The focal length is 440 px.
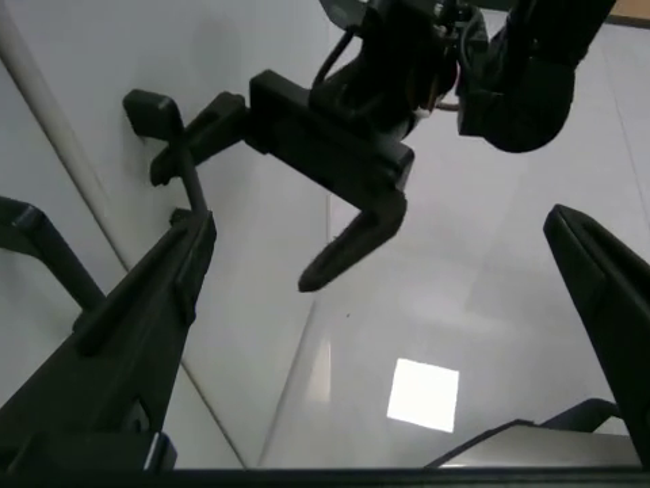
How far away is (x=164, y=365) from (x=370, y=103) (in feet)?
0.642

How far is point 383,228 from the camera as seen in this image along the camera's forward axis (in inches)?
9.83

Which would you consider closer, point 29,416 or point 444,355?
point 29,416

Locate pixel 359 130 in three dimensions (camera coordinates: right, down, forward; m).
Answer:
(0.019, -0.062, 0.246)

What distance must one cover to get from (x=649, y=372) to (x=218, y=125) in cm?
23.1

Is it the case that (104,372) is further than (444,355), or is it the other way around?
(444,355)

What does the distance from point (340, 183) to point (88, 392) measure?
205mm

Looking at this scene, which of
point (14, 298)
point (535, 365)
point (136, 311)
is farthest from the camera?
point (535, 365)

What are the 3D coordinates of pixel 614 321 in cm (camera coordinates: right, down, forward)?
(6.4, 1.7, 9.4)

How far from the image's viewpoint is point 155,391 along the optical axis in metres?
0.091

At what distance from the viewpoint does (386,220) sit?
9.81 inches

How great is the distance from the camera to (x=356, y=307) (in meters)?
0.898

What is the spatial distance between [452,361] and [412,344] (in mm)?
82

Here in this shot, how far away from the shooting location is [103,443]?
6.8 centimetres

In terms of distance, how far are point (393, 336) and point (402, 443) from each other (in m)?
0.199

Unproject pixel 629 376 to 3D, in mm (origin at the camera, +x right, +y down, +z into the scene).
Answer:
(64, 28, 89)

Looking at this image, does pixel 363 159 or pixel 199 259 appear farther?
pixel 363 159

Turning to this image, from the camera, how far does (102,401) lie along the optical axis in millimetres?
74

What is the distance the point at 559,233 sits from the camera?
0.119 meters

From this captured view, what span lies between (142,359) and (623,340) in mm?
98

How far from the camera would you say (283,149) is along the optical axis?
274 millimetres

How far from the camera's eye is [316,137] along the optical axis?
255 millimetres

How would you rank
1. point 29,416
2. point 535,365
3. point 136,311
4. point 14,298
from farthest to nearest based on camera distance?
point 535,365
point 14,298
point 136,311
point 29,416
